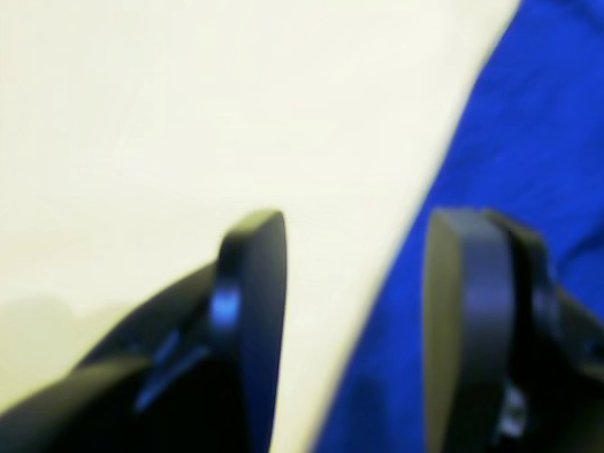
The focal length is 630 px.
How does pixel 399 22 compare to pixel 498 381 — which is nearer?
pixel 498 381

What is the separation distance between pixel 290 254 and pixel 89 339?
0.237ft

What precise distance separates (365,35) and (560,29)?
89mm

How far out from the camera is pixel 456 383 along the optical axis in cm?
8.4

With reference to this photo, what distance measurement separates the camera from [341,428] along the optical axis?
0.713ft

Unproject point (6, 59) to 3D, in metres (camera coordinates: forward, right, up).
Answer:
(0.218, -0.094, 0.053)

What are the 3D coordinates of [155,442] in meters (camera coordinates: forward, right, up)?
(0.081, -0.019, -0.028)

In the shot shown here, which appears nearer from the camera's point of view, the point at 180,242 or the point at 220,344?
the point at 220,344

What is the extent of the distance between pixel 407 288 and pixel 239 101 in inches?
3.59

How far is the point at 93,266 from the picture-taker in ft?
0.702

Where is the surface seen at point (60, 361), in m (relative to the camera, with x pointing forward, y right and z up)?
(0.207, -0.076, -0.044)

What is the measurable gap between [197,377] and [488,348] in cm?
4.0

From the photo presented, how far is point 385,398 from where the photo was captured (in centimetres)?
22.1

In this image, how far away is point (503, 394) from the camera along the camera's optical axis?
83 millimetres

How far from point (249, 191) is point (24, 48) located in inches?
3.31

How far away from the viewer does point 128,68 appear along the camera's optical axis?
225 mm

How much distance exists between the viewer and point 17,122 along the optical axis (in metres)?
0.217

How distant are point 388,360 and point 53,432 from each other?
0.169 meters

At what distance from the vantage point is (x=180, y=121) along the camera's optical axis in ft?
0.744

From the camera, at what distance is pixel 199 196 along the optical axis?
8.83 inches

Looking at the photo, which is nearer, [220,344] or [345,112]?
[220,344]
